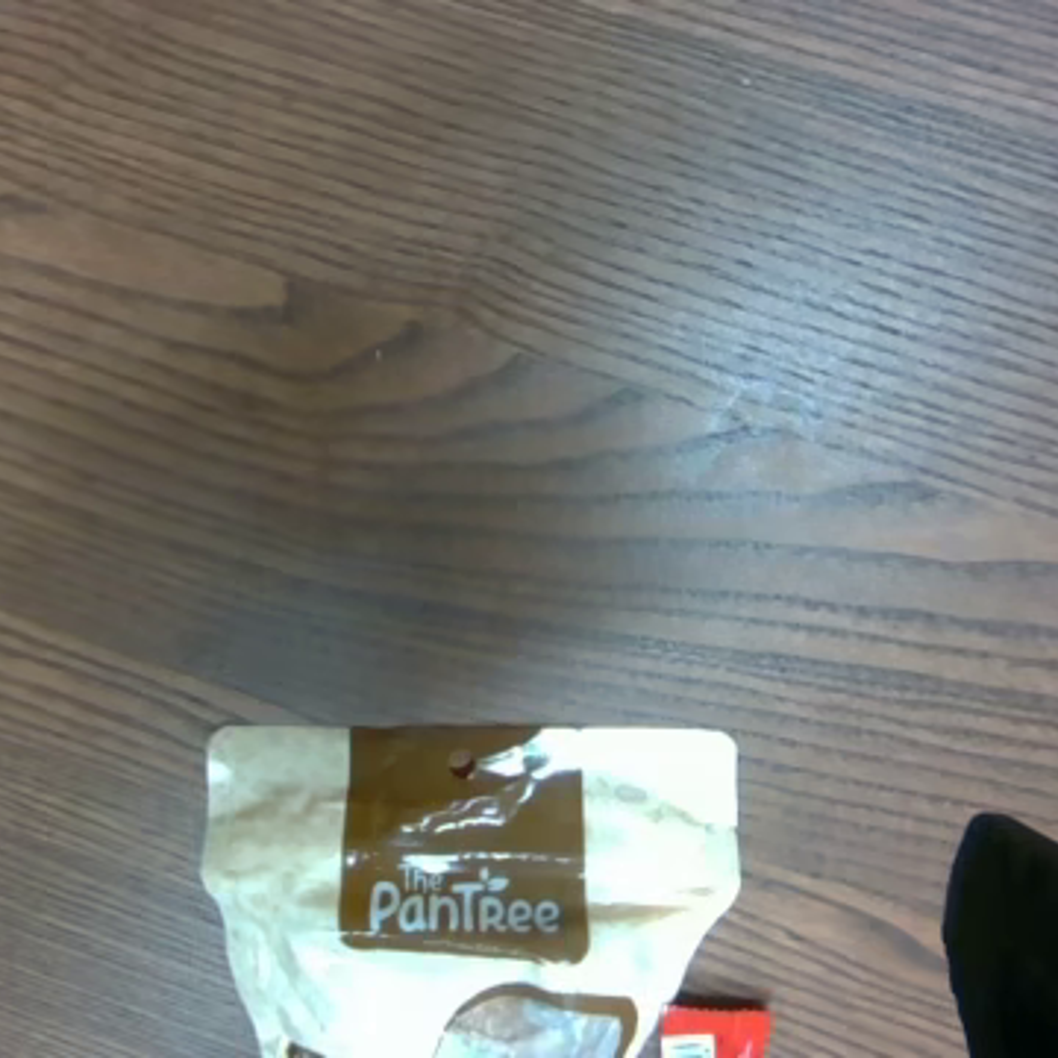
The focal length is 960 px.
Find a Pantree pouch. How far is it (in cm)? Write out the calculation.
Location: (471, 877)
Opposite edges: (210, 891), (736, 891)
Apparent size = 736 - 210 = 526 px
True size ≈ 15.4 cm
Distance from the camera = focal length * true size / apparent size = 960 * 15.4 / 526 = 28.1 cm
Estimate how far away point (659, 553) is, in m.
0.271
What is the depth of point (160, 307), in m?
0.273
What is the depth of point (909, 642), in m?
0.268
